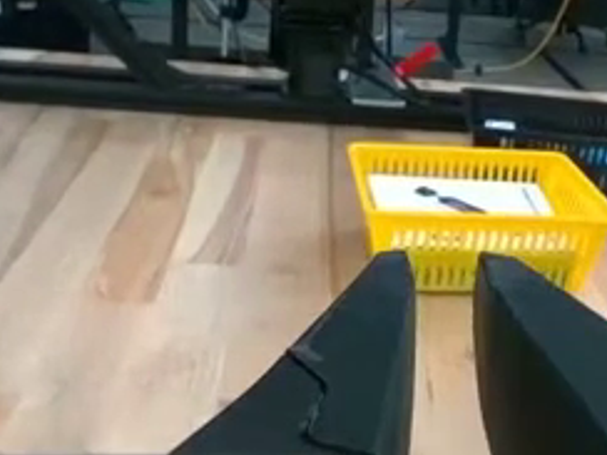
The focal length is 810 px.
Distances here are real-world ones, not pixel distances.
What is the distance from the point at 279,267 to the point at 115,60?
0.413 metres

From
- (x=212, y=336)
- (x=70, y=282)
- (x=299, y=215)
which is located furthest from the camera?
(x=299, y=215)

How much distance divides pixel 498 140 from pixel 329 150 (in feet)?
0.486

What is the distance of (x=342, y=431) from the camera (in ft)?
0.206

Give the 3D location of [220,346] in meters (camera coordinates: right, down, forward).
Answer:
(-0.041, 0.059, 0.423)

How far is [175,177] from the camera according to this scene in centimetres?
61.9

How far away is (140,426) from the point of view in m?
0.368

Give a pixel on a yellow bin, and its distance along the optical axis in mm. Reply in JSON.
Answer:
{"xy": [478, 212], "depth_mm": 497}

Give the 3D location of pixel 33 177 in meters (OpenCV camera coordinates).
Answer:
(-0.193, -0.037, 0.604)

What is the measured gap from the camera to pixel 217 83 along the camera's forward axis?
78.3 cm

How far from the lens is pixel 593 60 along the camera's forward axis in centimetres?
420.5

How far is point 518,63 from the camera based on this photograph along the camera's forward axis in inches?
160.06

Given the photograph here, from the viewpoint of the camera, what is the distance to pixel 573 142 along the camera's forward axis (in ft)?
1.976

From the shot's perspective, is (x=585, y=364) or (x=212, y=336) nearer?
(x=585, y=364)

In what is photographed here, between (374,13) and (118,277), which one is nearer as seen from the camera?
(118,277)

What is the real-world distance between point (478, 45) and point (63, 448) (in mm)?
4071

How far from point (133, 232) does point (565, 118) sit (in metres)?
0.413

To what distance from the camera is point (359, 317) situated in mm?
85
